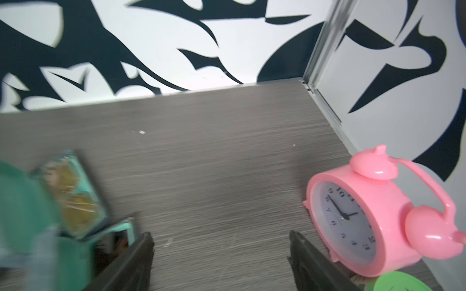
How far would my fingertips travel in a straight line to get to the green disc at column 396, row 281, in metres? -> About 0.190 m.
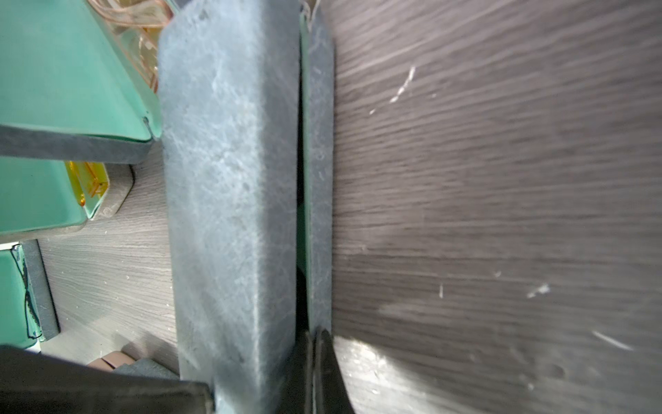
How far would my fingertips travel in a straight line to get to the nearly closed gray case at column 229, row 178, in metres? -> About 0.070 m.
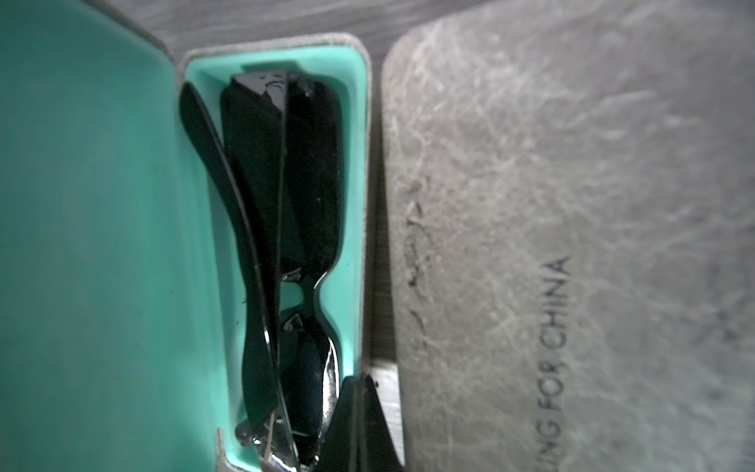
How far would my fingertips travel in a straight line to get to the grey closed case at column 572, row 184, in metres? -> About 0.084 m.
